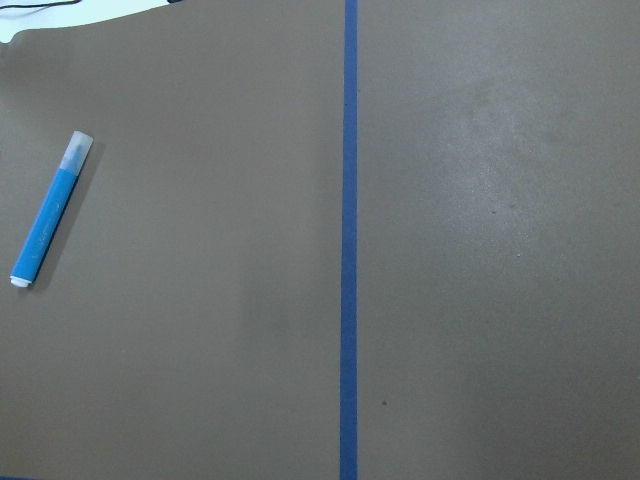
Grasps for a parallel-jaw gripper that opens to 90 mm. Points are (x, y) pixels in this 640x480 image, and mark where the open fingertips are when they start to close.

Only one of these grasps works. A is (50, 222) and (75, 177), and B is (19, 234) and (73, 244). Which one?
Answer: B

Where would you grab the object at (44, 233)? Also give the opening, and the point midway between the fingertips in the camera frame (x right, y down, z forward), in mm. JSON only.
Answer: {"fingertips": [[37, 206], [84, 205]], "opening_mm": 49, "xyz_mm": [-213, -27, 378]}

